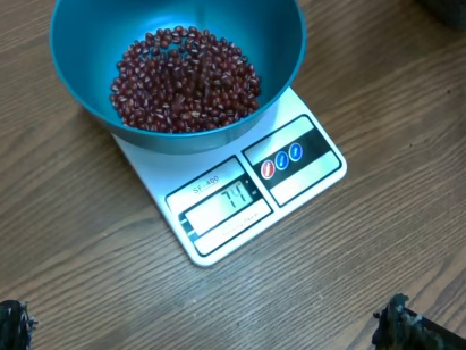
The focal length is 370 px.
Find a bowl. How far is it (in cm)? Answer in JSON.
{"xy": [106, 16], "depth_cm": 28.3}
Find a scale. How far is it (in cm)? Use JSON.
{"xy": [226, 190], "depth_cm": 29.2}
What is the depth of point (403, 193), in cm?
31.7
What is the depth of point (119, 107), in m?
0.285
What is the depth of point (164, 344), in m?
0.271
